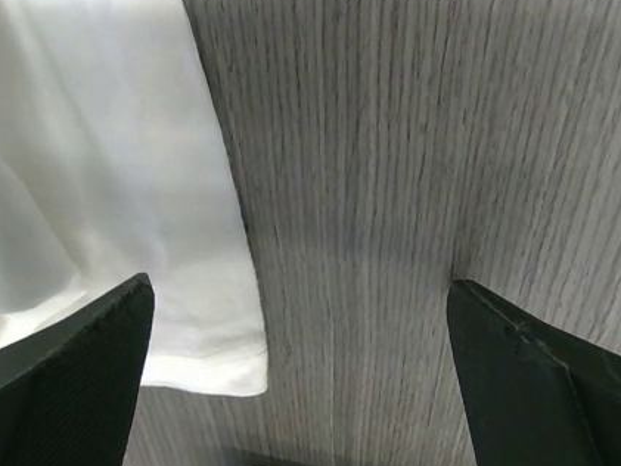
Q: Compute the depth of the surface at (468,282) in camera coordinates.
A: 14.0 cm.
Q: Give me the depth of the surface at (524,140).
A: 12.4 cm.
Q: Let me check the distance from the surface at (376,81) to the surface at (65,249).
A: 10.2 cm.
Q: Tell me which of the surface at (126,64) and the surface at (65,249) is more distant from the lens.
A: The surface at (65,249).
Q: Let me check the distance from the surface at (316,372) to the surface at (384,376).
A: 2.2 cm.
